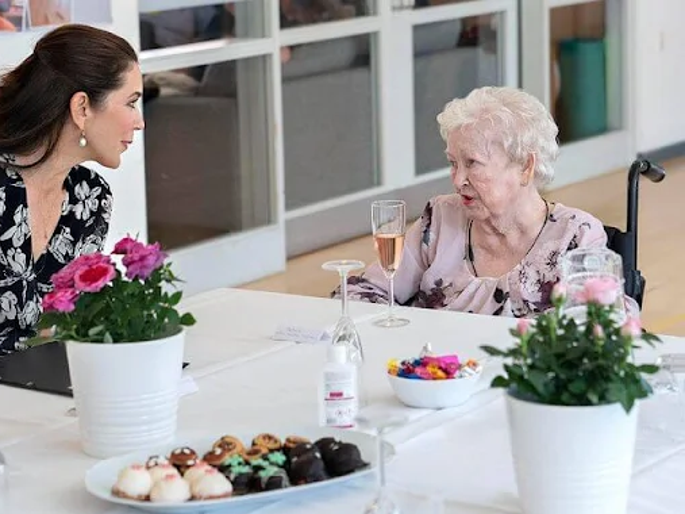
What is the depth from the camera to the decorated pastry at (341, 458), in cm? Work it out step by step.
Edge pixels: (324, 465), (360, 452)
Physical span across the line of sight ≈ 4.9 cm
Apparent span = √((360 − 324)² + (465 − 452)²) = 38 px
Focal length ≈ 1610 px
Distance = focal length × physical span / apparent span = 1610 × 4.9 / 38 = 207.6 cm
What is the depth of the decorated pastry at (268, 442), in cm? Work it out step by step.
Edge pixels: (251, 439), (281, 447)
Physical span across the line of sight ≈ 4.1 cm
Apparent span = √((281 − 251)² + (447 − 439)²) = 31 px
Distance = focal length × physical span / apparent span = 1610 × 4.1 / 31 = 212.9 cm
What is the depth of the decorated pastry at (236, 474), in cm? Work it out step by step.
Edge pixels: (237, 454), (237, 494)
Physical span across the line of sight ≈ 5.1 cm
Apparent span = 494 − 454 = 40 px
Distance = focal length × physical span / apparent span = 1610 × 5.1 / 40 = 205.3 cm
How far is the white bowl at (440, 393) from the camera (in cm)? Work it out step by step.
Edge pixels: (389, 383), (479, 382)
Physical span across the line of sight ≈ 13.4 cm
Apparent span = √((479 − 389)² + (383 − 382)²) = 90 px
Distance = focal length × physical span / apparent span = 1610 × 13.4 / 90 = 239.7 cm
